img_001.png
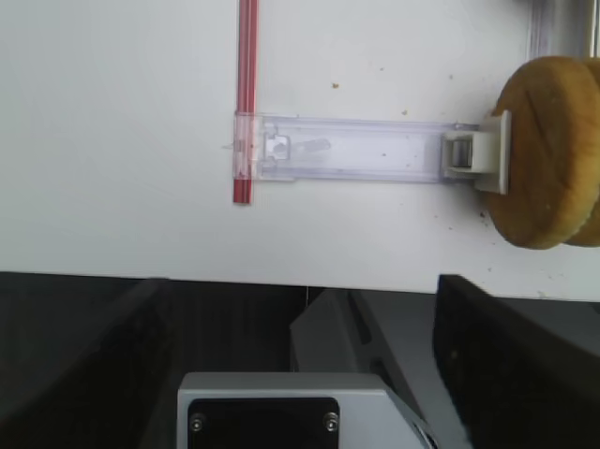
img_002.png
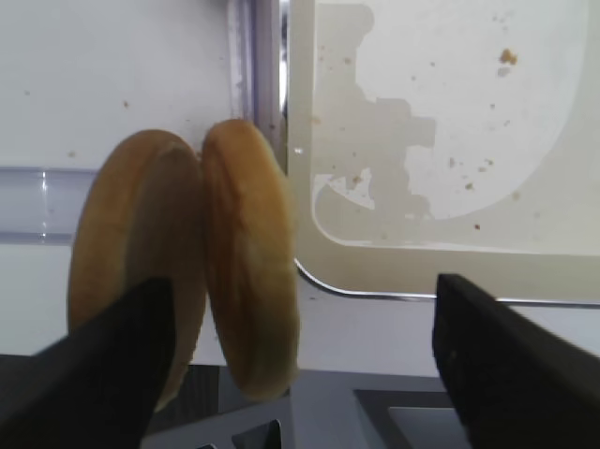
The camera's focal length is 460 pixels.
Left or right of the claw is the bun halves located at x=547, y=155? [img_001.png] right
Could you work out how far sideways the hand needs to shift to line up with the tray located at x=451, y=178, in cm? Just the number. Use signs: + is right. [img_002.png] 6.1
